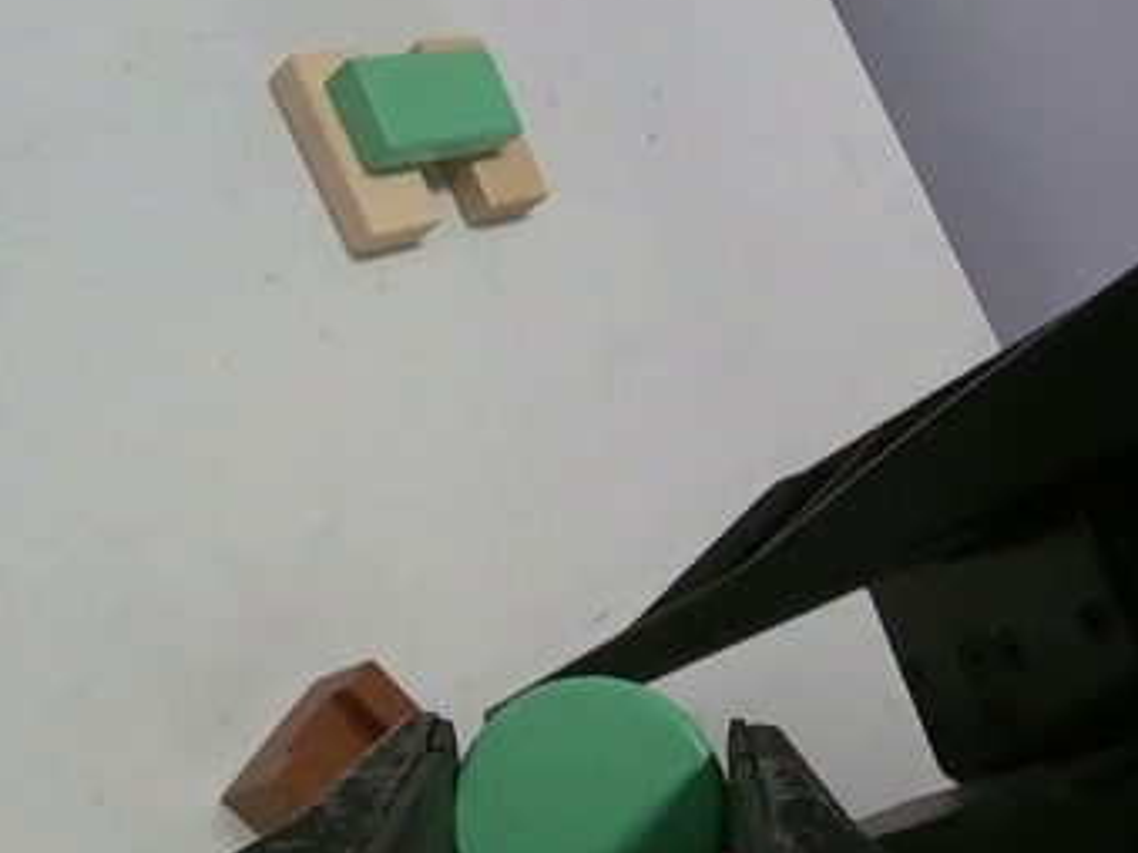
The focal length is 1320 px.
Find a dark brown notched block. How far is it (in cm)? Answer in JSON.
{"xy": [320, 750], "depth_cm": 33.8}
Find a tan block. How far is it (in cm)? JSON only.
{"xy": [354, 209], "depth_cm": 40.0}
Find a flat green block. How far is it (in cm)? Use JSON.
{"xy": [421, 109], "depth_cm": 40.5}
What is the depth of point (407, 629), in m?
0.39
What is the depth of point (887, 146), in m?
0.66
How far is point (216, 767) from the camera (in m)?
0.34
